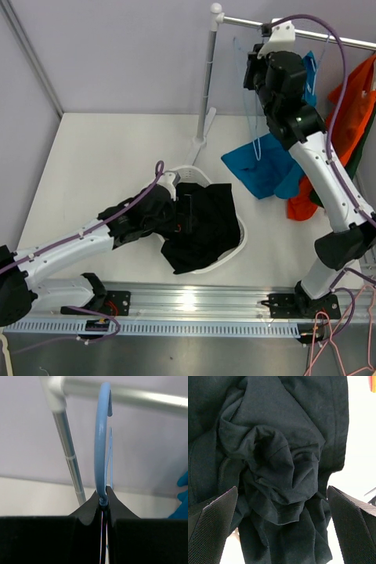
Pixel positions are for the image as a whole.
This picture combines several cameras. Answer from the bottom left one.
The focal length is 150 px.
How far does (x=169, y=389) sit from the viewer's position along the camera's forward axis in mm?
336

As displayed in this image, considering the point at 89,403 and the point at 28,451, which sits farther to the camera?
the point at 28,451

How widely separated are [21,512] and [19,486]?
0.146 meters

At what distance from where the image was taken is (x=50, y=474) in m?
0.703

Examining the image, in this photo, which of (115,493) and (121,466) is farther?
(115,493)

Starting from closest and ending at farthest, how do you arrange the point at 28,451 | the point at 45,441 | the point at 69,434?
the point at 69,434 < the point at 45,441 < the point at 28,451

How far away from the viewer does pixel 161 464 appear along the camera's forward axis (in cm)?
51.0

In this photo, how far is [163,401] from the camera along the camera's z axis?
0.141 metres

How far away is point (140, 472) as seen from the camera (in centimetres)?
56.9

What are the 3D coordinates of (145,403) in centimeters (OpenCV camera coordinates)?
(5.1, -6.6, 14.8)

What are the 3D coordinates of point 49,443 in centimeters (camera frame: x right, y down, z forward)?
(-15.7, -9.5, 55.4)

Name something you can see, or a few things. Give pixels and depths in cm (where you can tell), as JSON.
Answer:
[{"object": "metal rail", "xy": [155, 400], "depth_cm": 14.3}, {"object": "light blue hanger", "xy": [99, 434]}]

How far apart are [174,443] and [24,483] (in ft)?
2.231

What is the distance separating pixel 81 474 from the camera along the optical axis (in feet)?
2.141

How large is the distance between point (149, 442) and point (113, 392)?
33.5 cm

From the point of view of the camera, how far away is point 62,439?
0.830 feet

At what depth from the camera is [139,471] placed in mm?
564

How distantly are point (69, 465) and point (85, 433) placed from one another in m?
0.215
